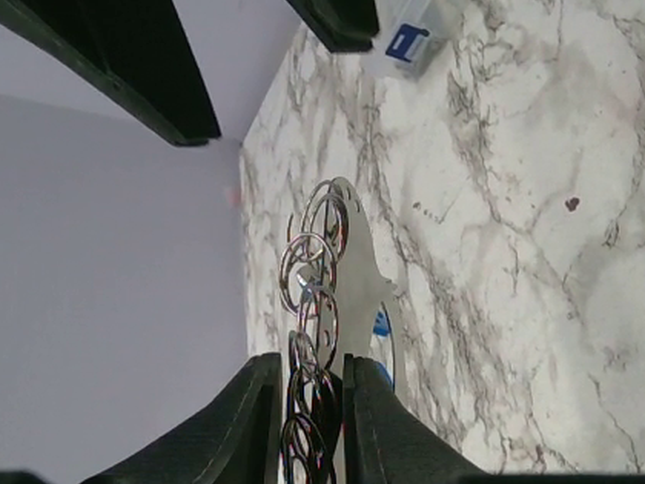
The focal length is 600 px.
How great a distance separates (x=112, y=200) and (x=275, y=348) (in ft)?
1.095

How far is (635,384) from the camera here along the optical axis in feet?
0.890

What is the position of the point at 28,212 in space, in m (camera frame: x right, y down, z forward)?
(-0.384, -0.037, 0.801)

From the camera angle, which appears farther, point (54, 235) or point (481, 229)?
point (54, 235)

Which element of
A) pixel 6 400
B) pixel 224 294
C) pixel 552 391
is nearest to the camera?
pixel 552 391

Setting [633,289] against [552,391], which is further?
[552,391]

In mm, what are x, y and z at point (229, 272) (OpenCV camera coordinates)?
(-135, 46, 884)

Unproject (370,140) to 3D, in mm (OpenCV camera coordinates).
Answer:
(44, -91, 555)

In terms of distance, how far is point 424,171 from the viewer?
46.5cm

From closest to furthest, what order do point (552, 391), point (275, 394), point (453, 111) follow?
1. point (275, 394)
2. point (552, 391)
3. point (453, 111)

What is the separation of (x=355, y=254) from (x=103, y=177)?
2.564 ft

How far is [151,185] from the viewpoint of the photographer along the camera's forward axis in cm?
90.1

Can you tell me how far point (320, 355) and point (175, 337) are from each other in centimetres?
69.5

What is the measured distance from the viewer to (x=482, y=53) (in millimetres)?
417

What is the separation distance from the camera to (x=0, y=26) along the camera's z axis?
0.778 meters

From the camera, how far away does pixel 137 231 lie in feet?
2.806

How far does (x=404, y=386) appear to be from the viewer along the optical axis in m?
0.449

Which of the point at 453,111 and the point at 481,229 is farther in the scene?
the point at 453,111

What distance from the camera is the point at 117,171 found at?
887 mm

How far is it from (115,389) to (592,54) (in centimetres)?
63.8

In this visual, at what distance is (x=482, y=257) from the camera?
387mm

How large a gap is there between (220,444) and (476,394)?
31.4 centimetres

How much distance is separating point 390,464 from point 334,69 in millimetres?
618
